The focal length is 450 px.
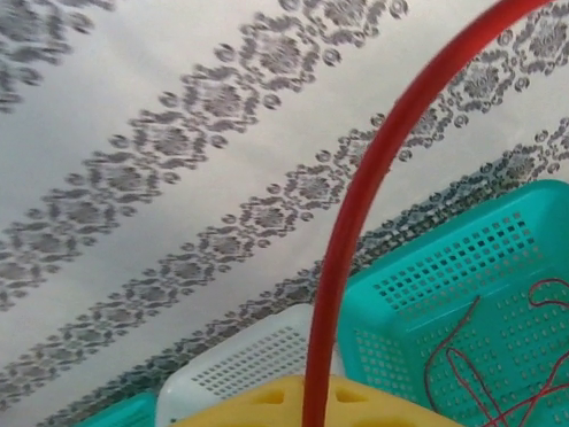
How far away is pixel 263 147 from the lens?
407 mm

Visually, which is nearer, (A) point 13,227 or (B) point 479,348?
(A) point 13,227

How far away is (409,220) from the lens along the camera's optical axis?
0.51 metres

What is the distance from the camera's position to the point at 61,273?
1.606 feet

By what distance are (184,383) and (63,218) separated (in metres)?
0.27

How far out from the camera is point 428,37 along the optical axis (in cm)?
35.1

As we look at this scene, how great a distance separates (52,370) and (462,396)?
0.53 metres

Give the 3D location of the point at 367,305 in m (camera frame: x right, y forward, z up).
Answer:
(0.092, 0.497, -0.103)

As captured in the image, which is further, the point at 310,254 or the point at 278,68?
the point at 310,254

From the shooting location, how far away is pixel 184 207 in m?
0.45

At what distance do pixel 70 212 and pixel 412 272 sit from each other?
0.34 metres

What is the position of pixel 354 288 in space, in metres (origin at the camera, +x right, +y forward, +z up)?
(0.076, 0.486, -0.082)

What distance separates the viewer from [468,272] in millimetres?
476

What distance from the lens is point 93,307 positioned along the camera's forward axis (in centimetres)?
53.9

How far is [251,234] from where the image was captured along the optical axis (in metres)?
0.49

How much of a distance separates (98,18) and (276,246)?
0.933ft

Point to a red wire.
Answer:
(376, 167)

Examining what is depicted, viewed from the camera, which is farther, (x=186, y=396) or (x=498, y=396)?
(x=186, y=396)
